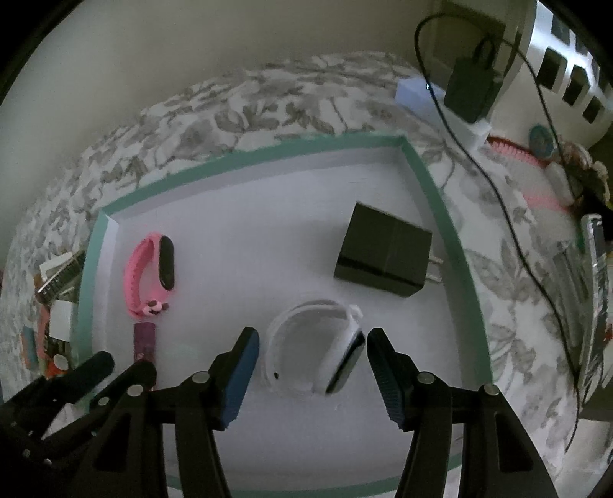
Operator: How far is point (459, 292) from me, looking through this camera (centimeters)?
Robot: The depth is 12.8 centimeters.
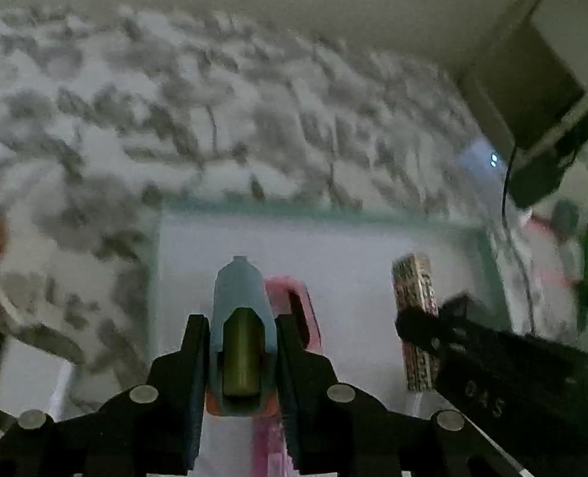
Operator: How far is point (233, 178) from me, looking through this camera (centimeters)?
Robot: The depth is 26.5 centimeters.
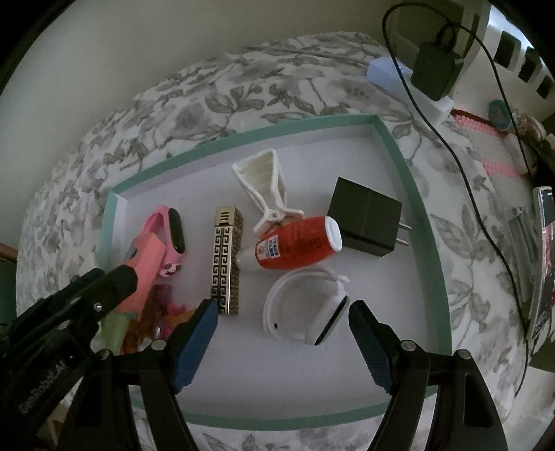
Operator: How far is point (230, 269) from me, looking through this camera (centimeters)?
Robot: The depth is 14.5 centimeters.
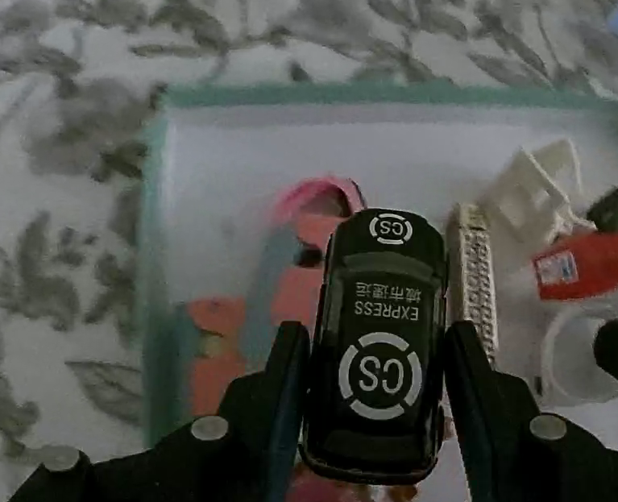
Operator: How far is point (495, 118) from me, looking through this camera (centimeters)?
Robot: The depth is 26.6 centimeters.
